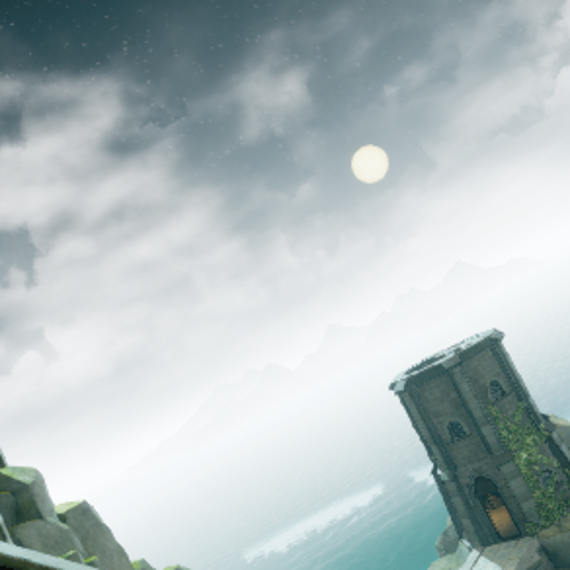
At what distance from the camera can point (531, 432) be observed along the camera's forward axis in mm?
32811

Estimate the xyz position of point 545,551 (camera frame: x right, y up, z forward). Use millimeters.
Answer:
(12852, -13145, 30088)

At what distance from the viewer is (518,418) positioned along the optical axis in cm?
3275

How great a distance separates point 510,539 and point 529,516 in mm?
2211

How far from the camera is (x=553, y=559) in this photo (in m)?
29.9

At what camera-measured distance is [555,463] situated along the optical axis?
32292 mm

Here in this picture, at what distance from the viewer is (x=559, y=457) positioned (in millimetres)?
33087

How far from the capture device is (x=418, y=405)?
34361 mm

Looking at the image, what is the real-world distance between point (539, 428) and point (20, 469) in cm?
2568

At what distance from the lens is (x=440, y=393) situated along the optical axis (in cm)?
3371

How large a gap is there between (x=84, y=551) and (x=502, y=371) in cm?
2303

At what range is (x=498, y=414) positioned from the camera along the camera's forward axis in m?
32.8

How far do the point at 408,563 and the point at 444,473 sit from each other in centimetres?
4888

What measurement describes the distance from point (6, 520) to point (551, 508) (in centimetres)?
2517

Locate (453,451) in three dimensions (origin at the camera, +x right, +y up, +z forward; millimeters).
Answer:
(9321, -9219, 33777)

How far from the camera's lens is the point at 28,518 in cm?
2085

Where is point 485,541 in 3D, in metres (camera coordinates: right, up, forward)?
(10.84, -13.88, 33.09)
